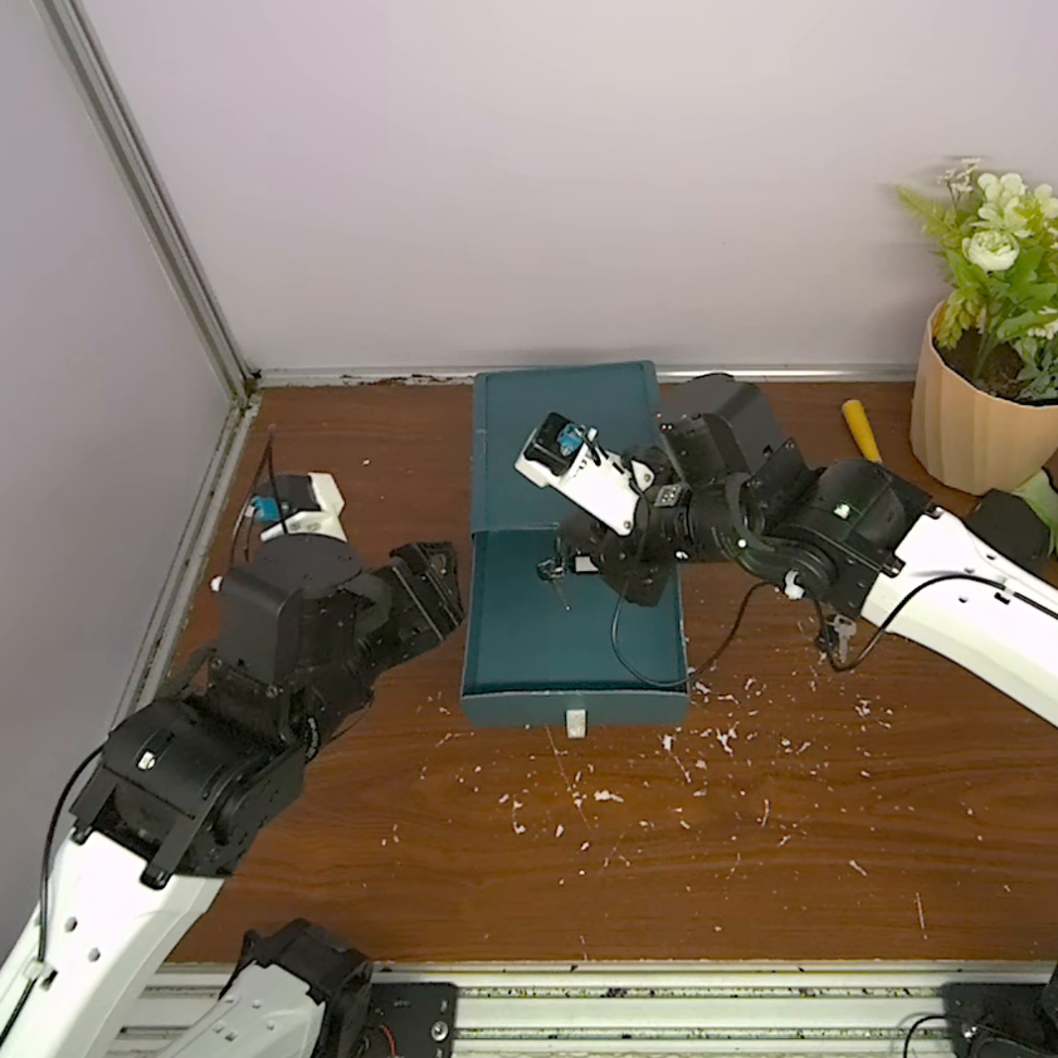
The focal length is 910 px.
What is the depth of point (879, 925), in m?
0.806
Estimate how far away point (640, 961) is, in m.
0.789
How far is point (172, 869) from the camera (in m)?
0.420
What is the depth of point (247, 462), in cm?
117.6
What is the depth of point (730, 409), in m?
0.524
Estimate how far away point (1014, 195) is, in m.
0.930
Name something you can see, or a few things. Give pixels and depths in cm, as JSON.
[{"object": "large peach pot plant", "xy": [1014, 362], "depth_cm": 103.1}]
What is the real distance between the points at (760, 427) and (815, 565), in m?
0.088
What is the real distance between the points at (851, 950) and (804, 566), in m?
0.480
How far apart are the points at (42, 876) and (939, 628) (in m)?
0.455
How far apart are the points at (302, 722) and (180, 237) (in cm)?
79.1
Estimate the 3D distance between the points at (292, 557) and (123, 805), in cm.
14.0
